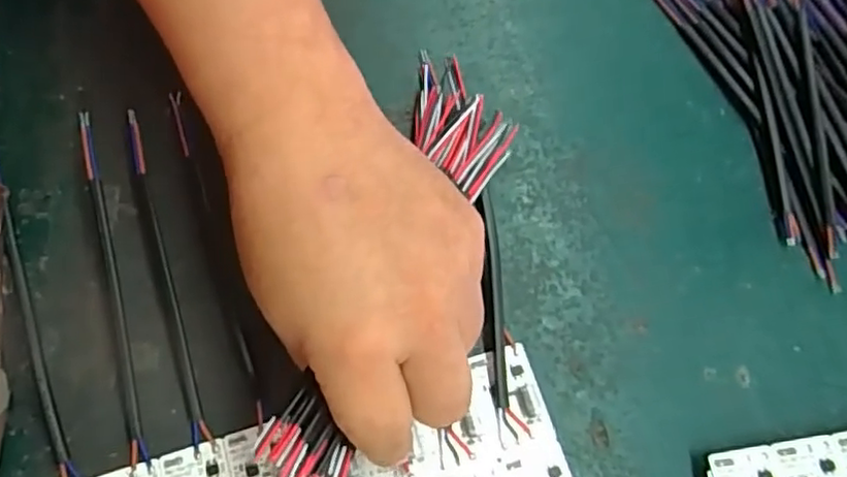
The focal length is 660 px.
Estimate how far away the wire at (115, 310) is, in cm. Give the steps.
Edge pixels: (85, 110), (140, 463)
True size ~ 14.5 cm
Apparent size = sqrt((140 - 85)**2 + (463 - 110)**2) = 357 px
Distance from the camera = focal length * true size / apparent size = 660 * 14.5 / 357 = 26.8 cm
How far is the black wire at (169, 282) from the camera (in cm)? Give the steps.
Edge pixels: (127, 113), (204, 444)
True size ~ 14.1 cm
Apparent size = sqrt((204 - 127)**2 + (444 - 113)**2) = 340 px
Distance from the camera = focal length * true size / apparent size = 660 * 14.1 / 340 = 27.4 cm
